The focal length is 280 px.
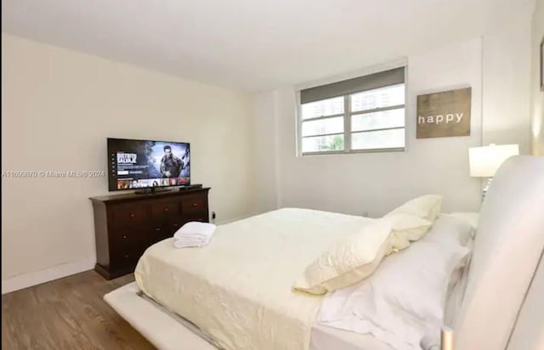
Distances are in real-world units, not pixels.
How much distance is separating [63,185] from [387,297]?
3206mm

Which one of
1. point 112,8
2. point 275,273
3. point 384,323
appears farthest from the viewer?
point 112,8

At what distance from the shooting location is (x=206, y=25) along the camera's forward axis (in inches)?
98.0

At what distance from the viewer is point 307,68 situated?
144 inches

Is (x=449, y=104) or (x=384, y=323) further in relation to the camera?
(x=449, y=104)

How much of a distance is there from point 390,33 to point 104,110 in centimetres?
319

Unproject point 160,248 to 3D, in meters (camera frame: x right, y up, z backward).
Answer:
(-0.80, -0.53, -2.00)

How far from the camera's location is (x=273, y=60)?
3.38 metres

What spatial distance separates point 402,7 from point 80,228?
3.78 m

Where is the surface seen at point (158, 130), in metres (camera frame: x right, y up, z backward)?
(-1.51, 0.59, -3.71)

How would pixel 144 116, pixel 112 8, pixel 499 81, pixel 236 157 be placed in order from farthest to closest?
pixel 236 157 → pixel 144 116 → pixel 499 81 → pixel 112 8

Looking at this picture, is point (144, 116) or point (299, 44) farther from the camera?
point (144, 116)

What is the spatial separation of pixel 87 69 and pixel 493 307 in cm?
383

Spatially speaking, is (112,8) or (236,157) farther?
(236,157)

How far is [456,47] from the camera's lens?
302cm

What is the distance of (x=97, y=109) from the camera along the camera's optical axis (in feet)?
10.3

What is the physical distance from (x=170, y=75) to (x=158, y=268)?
2866mm

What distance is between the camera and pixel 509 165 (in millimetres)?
1379

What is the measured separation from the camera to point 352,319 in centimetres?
116

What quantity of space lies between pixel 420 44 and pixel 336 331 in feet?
10.1

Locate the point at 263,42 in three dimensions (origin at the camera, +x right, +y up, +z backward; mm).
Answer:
(-92, 1364, -2877)

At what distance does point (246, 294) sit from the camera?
4.46 feet

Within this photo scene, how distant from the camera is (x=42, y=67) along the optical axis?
2738 millimetres
